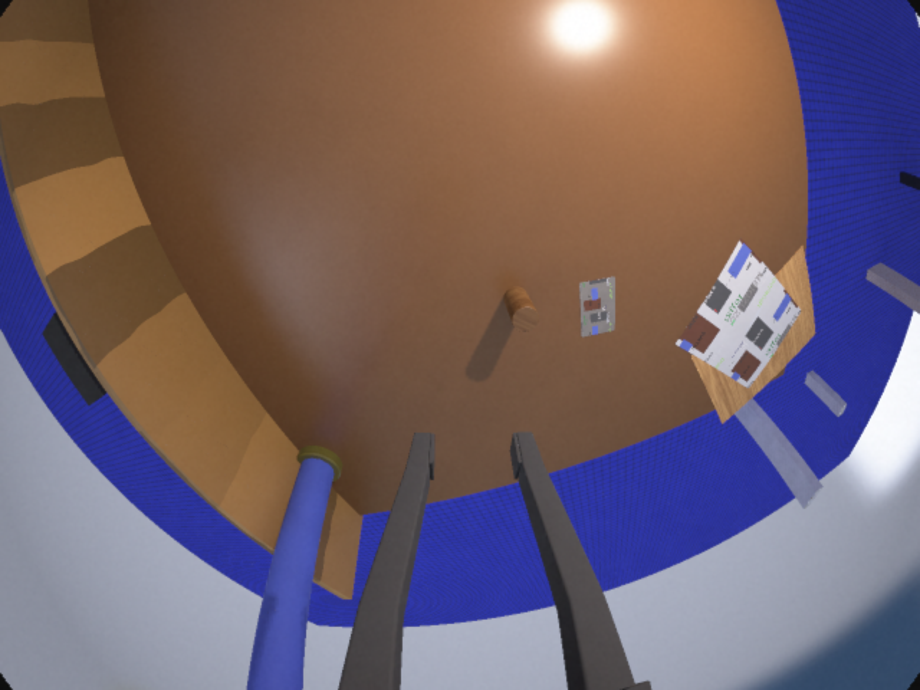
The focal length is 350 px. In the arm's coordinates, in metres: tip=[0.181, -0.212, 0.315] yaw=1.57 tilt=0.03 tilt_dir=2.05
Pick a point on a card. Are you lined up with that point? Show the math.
Card: at (597, 306)
Where the gripper would land: (452, 245)
Gap right in the picture ≈ 0.204 m
Gap up in the picture ≈ -0.080 m
Picture right, in the arm's axes = (cos(yaw), sin(yaw)) = (cos(1.57), sin(1.57)) = (0.001, 1.000)
Picture up, in the arm's axes = (-sin(yaw), cos(yaw)) = (-1.000, 0.001)
Move = gap right * picture right + gap up * picture up = 0.204 * (0.001, 1.000) + (-0.080) * (-1.000, 0.001) = (0.080, 0.204) m
New position = tip + move = (0.181, -0.212) + (0.080, 0.204) = (0.261, -0.008) m
Length of the move = sqrt(0.080^2 + 0.204^2) = 0.219 m
Lined up (within 0.02 m)? 0.219 >= 0.02, so no
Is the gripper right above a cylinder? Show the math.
Cylinder: at (521, 309)
Where the gripper would land: (452, 245)
Gap right in the picture ≈ 0.077 m
Gap up in the picture ≈ -0.056 m
Picture right, in the arm's axes = (cos(yaw), sin(yaw)) = (cos(1.57), sin(1.57)) = (0.001, 1.000)
Picture up, in the arm's axes = (-sin(yaw), cos(yaw)) = (-1.000, 0.001)
Move = gap right * picture right + gap up * picture up = 0.077 * (0.001, 1.000) + (-0.056) * (-1.000, 0.001) = (0.056, 0.077) m
New position = tip + move = (0.181, -0.212) + (0.056, 0.077) = (0.237, -0.135) m
Length of the move = sqrt(0.056^2 + 0.077^2) = 0.095 m
Lined up (within 0.02 m)? 0.095 >= 0.02, so no
